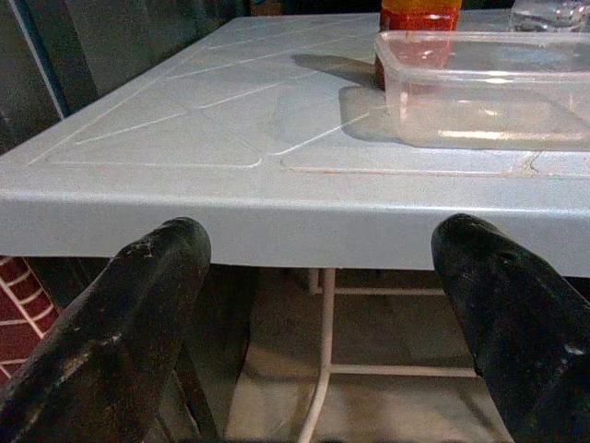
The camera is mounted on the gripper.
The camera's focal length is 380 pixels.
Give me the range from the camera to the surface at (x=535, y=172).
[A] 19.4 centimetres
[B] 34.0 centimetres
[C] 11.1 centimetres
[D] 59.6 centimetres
[A]
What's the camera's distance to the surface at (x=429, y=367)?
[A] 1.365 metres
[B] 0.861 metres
[B]
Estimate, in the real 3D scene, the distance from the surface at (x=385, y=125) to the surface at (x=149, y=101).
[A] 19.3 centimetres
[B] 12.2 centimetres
[A]
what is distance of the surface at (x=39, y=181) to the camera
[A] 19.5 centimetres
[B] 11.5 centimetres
[A]
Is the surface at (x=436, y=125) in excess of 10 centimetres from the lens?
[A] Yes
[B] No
[A]
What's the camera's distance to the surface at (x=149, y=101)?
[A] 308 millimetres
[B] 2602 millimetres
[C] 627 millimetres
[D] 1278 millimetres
[A]
